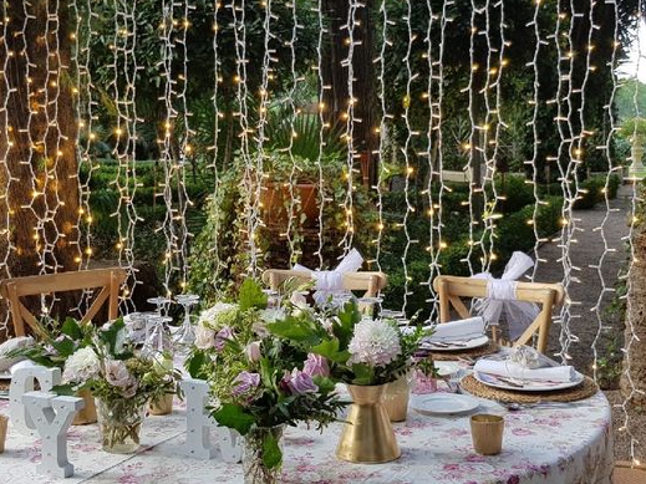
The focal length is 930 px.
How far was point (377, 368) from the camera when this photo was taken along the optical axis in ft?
5.45

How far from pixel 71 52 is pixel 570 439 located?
3.06 metres

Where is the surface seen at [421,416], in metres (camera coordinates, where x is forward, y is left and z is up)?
(2.00, -0.21, -0.37)

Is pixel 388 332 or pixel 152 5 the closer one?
pixel 388 332

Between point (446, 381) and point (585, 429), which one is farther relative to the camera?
point (446, 381)

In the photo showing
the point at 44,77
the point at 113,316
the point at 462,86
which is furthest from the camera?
the point at 462,86

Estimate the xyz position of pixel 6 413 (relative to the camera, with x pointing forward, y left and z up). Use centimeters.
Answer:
(202, 69, -37)

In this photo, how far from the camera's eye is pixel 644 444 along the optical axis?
3.80 m

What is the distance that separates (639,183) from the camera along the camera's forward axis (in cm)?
396

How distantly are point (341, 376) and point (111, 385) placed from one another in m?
0.41

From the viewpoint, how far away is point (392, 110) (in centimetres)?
777

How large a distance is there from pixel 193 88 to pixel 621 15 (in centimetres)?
293

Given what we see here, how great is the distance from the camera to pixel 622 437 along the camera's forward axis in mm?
3922

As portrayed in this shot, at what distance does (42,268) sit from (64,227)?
205 mm

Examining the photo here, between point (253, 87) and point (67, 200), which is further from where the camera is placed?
point (253, 87)

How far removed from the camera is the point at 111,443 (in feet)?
5.73

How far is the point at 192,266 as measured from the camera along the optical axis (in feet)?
15.0

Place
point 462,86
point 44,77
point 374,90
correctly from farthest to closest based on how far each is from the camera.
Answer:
1. point 462,86
2. point 374,90
3. point 44,77

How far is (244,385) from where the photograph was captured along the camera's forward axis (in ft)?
4.87

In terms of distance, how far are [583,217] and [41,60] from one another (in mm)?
9318

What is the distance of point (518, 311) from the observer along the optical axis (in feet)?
10.1

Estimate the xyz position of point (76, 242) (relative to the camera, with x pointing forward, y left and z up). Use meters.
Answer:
(4.16, 1.11, 0.00)

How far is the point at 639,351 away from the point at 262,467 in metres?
2.90
